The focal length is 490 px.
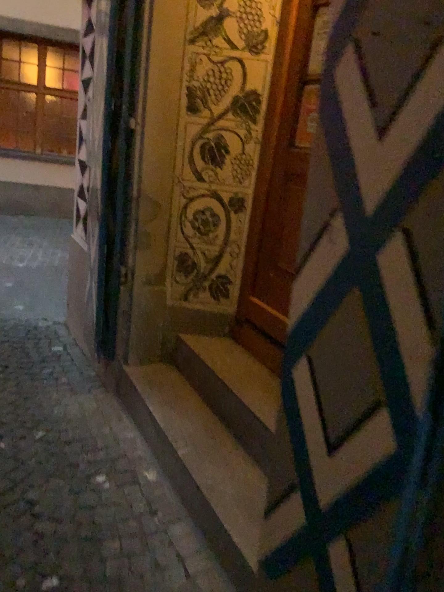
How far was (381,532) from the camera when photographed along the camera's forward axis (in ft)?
2.98

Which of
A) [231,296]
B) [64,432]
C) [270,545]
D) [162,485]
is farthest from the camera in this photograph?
[231,296]

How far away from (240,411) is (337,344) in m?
1.24

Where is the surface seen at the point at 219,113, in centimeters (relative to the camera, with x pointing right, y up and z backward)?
(-1, 87, -242)

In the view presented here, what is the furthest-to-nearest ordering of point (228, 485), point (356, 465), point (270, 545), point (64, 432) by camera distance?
point (64, 432) > point (228, 485) > point (270, 545) > point (356, 465)

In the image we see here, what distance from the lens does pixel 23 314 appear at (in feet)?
13.4

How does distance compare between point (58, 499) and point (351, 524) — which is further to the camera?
point (58, 499)

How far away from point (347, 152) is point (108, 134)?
194cm

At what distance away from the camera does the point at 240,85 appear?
238cm

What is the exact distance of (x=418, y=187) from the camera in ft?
2.52

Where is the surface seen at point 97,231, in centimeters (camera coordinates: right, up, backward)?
(-66, 31, -263)

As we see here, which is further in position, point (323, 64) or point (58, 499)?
point (58, 499)

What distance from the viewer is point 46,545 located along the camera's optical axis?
1.70 m

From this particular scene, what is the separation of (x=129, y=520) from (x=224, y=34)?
2.18 meters

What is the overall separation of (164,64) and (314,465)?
202 cm

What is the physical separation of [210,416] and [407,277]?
1.63m

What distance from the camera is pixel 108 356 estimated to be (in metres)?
2.68

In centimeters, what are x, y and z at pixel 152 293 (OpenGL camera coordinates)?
(-38, -2, -270)

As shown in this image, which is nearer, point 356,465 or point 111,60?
point 356,465

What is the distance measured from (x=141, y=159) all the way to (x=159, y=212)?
11.3 inches

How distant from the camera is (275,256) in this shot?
2383 millimetres

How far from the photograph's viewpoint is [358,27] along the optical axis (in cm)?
85

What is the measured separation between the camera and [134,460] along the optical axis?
7.19ft
